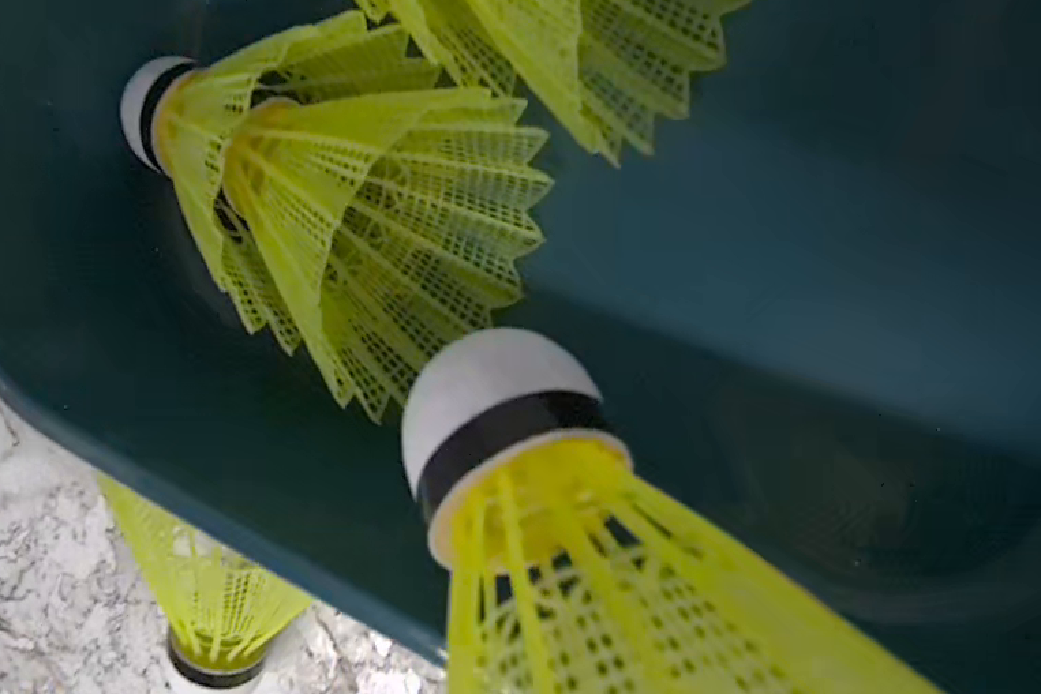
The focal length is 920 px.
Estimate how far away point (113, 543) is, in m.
0.27
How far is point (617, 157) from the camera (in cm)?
19.0
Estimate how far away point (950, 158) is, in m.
0.17
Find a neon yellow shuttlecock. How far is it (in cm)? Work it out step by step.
Position in the image: (362, 186)
Edges: (218, 281), (443, 84)
Size in the image = √((443 - 218)² + (281 - 84)²) = 299 px
Actual size ≈ 5.9 cm
Depth = focal length × actual size / size in the image = 920 × 5.9 / 299 = 18.2 cm
